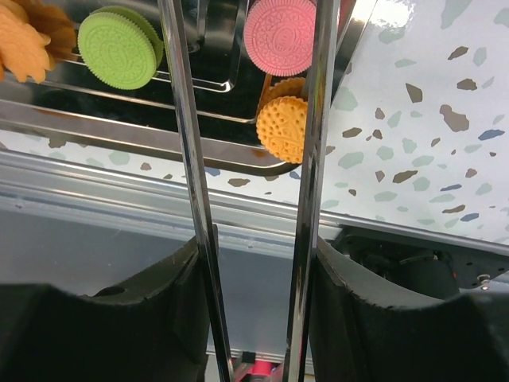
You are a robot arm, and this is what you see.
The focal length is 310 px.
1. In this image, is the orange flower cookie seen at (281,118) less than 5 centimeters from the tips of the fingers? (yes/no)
No.
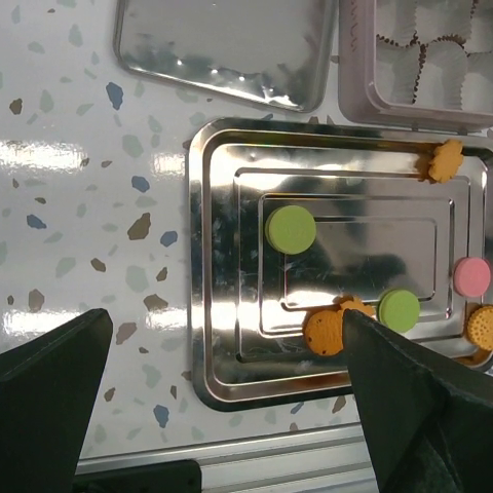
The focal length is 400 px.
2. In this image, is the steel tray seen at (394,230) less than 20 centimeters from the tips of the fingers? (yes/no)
No.
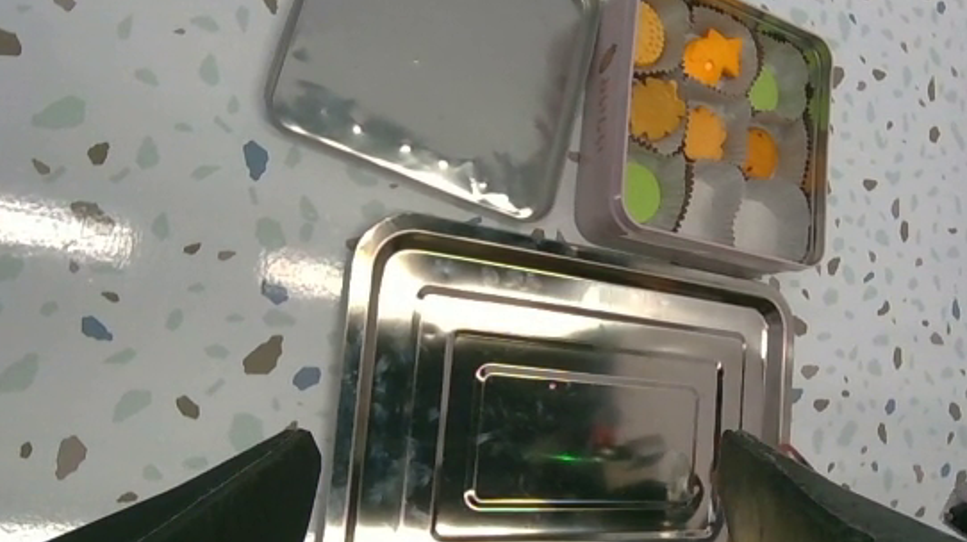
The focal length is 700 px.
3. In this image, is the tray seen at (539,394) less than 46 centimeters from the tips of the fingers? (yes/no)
Yes.
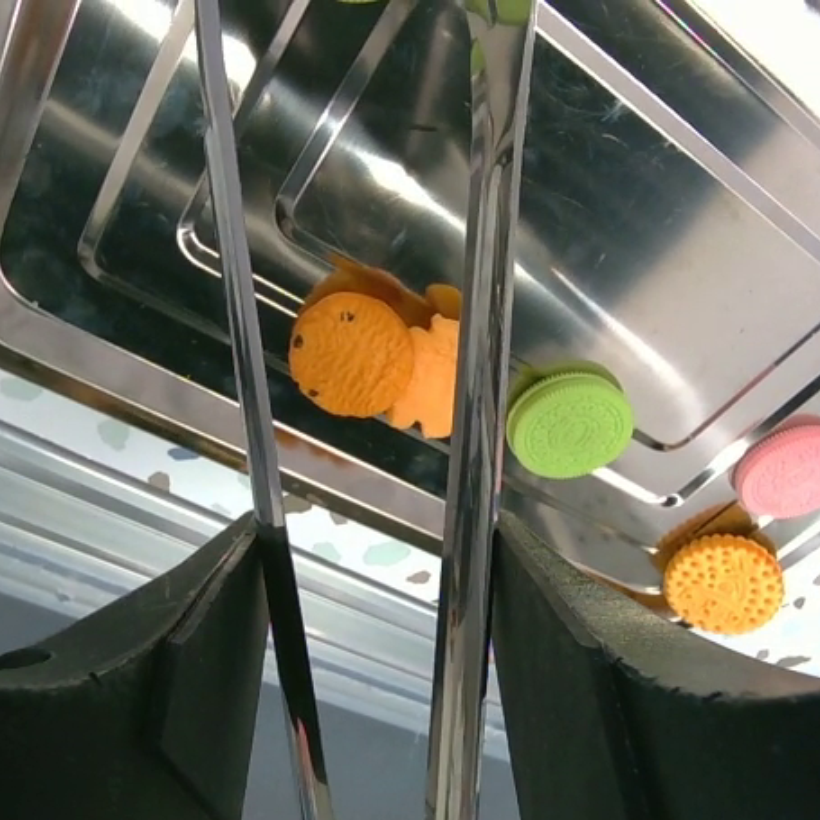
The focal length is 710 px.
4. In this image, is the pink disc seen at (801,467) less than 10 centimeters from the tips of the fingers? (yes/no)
No.
